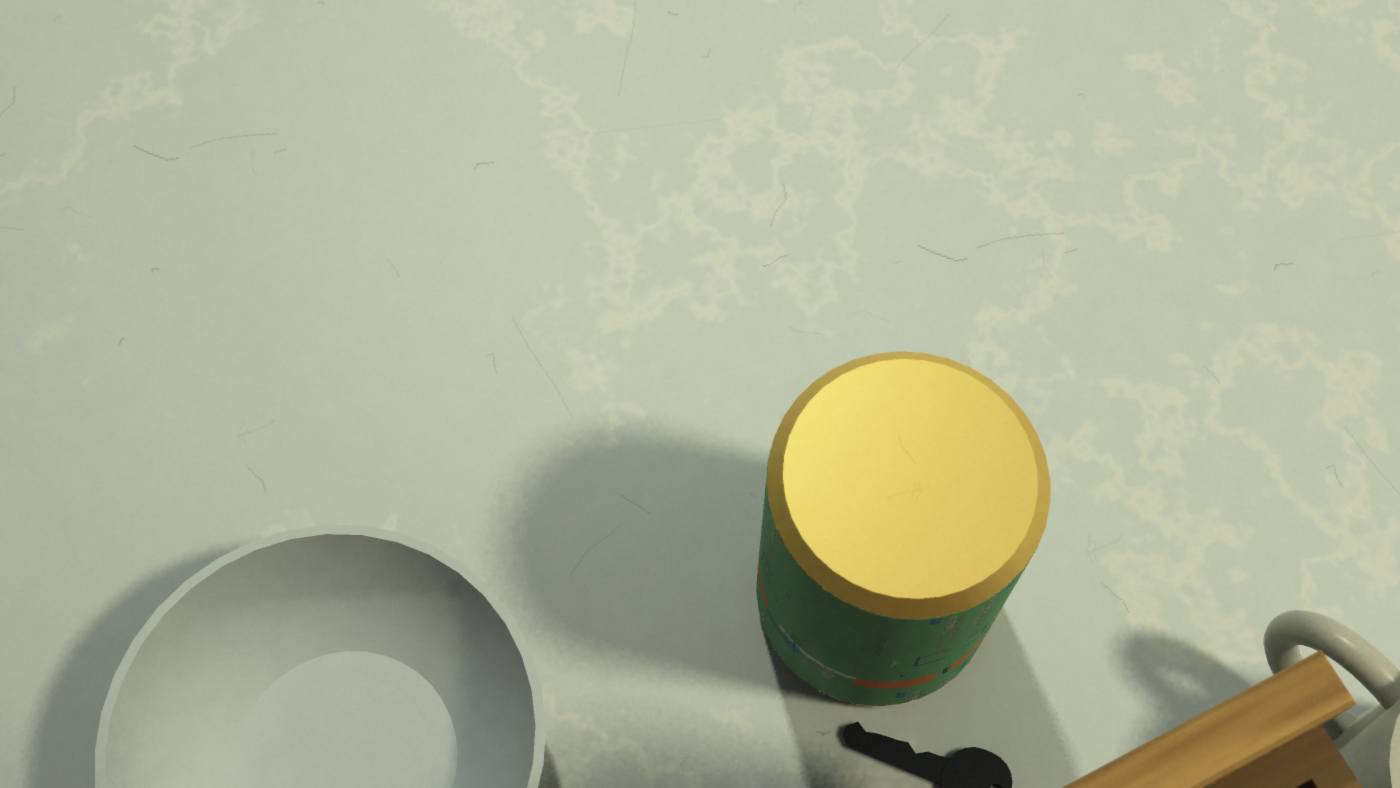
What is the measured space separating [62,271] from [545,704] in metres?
0.229

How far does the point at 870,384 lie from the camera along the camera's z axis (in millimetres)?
452

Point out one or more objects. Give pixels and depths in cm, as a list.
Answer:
- can [896, 524]: 43.7 cm

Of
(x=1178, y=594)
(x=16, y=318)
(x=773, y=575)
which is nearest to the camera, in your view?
(x=773, y=575)

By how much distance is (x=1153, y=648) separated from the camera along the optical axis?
0.536 m

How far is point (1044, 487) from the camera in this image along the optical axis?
1.453ft

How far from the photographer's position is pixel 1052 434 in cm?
56.4

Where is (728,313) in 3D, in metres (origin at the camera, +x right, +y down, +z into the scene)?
(0.010, -0.027, 0.582)

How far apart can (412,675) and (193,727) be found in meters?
0.067

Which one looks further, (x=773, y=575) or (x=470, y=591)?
(x=470, y=591)

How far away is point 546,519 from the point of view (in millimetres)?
553

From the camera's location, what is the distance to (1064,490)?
0.557 metres

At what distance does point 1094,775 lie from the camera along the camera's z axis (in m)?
0.324

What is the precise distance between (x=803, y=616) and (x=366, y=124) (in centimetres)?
25.8

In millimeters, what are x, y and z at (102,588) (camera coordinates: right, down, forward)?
(-191, 62, 545)

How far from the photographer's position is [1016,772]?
52.1 cm

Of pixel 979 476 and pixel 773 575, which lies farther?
pixel 773 575

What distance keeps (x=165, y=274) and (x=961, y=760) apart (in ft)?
1.025
